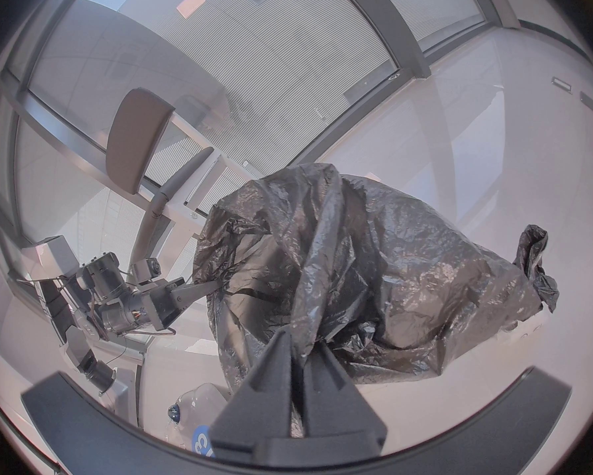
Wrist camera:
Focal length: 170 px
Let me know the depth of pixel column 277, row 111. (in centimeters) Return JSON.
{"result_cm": 72.0}
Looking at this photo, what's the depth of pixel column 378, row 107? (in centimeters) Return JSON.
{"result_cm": 70.0}
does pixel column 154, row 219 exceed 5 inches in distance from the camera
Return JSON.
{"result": true}
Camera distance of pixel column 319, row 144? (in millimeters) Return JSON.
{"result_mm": 810}
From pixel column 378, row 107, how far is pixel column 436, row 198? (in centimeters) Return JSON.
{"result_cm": 67.8}
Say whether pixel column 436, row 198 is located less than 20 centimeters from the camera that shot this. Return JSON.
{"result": false}
